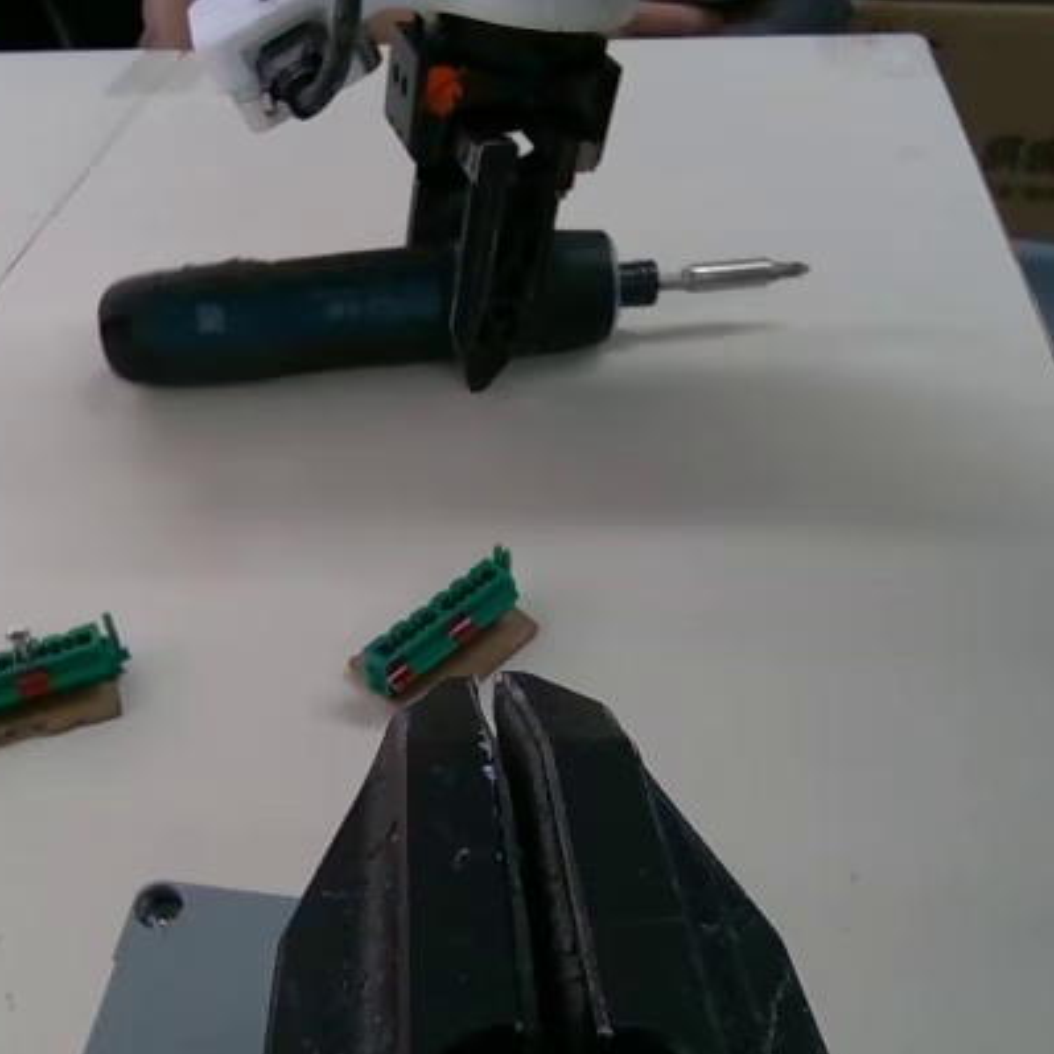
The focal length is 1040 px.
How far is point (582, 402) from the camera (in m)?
0.34
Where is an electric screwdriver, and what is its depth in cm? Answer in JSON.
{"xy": [236, 320], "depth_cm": 34.0}
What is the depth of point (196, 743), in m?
0.26
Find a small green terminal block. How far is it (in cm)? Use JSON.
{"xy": [471, 606], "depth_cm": 26.4}
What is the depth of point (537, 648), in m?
0.27
